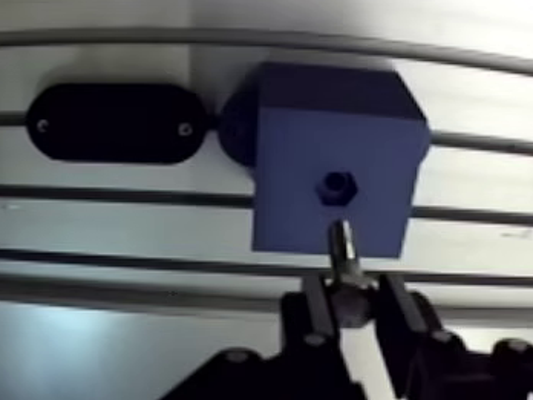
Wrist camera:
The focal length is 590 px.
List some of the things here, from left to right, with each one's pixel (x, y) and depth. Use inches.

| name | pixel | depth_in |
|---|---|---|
| black oval plate | [75, 123] | 12.3 |
| blue box | [333, 143] | 10.0 |

